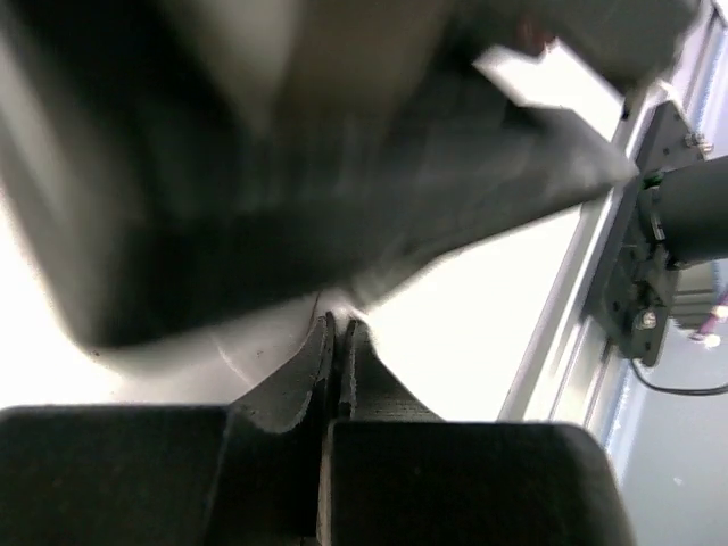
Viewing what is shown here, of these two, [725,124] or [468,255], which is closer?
[468,255]

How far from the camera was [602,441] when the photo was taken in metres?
0.247

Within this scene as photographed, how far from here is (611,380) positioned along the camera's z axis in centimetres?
26.2

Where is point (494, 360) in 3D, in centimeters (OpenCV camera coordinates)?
(6.4, 4.1, 21.5)

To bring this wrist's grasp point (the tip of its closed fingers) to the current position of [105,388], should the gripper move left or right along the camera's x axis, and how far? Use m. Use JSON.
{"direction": "left", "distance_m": 0.068}

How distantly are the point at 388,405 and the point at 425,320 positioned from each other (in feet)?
0.388

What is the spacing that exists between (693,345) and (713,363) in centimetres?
3.2

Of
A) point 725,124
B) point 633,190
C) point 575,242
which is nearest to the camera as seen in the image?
point 575,242

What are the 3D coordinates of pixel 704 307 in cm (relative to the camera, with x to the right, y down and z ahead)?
(26.3, 2.4, 33.8)

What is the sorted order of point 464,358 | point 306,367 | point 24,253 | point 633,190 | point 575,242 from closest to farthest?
point 306,367
point 24,253
point 464,358
point 575,242
point 633,190

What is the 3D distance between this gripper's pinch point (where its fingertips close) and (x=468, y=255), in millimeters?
90

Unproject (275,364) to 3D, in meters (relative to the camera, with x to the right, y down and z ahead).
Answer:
(-0.030, 0.031, 0.155)

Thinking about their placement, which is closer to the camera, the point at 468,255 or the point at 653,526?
the point at 468,255

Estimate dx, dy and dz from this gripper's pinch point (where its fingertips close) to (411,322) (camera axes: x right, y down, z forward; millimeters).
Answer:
(27, 2, 40)

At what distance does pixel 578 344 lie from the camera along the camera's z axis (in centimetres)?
25.0

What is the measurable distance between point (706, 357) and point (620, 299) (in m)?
0.132

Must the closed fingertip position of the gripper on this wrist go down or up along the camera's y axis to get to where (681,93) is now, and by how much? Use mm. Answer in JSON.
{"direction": "up", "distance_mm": 171}

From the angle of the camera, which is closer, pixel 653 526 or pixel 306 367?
pixel 306 367

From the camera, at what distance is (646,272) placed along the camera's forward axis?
0.905ft

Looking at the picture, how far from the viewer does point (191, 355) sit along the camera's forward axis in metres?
0.141

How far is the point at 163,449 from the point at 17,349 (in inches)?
4.57

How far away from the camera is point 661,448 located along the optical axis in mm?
280

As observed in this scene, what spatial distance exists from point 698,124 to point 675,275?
17.1 centimetres

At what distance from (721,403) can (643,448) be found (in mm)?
126

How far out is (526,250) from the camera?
0.779ft

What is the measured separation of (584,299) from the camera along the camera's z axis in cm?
25.9

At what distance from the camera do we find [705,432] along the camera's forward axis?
317 mm
